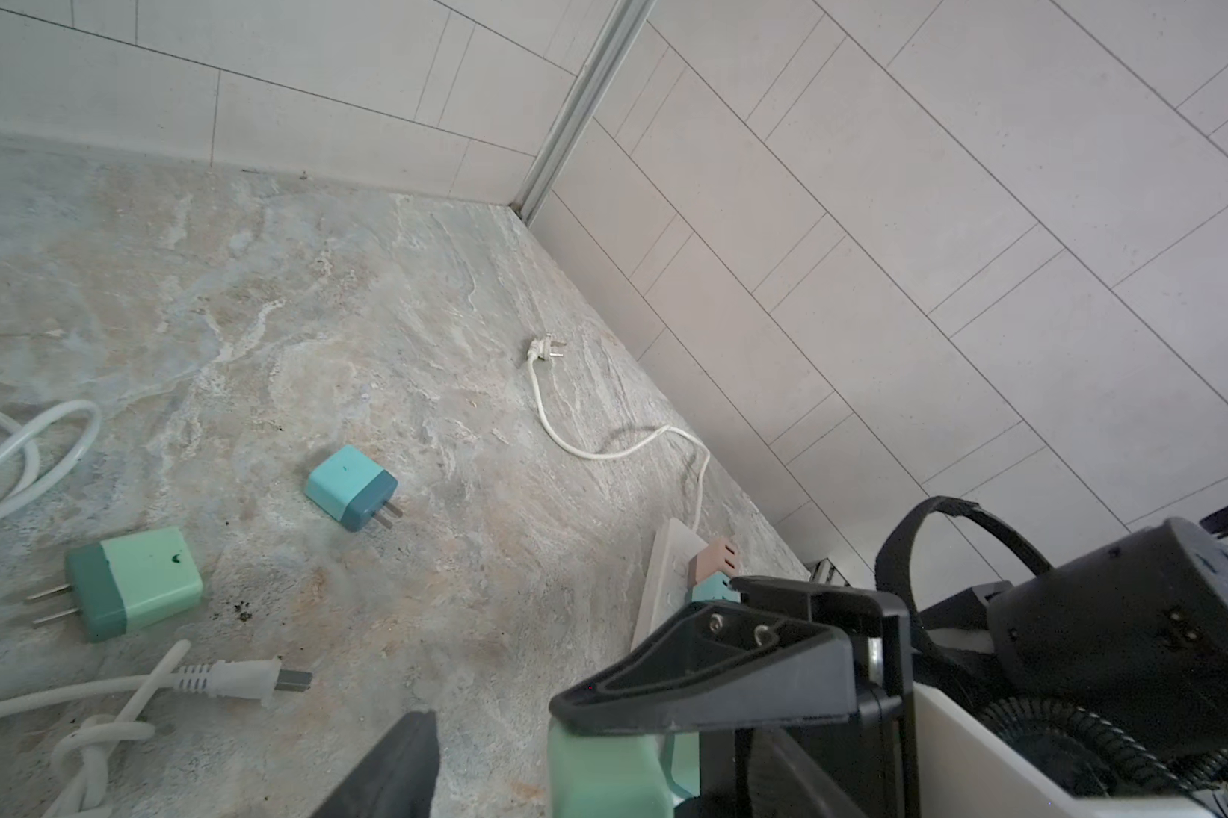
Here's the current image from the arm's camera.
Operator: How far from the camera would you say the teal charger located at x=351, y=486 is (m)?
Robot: 0.346 m.
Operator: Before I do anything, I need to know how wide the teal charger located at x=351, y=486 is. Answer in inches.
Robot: 1.9 in.
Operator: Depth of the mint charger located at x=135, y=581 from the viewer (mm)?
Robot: 248 mm.
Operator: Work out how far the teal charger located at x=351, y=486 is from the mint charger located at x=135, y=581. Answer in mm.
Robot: 120 mm.
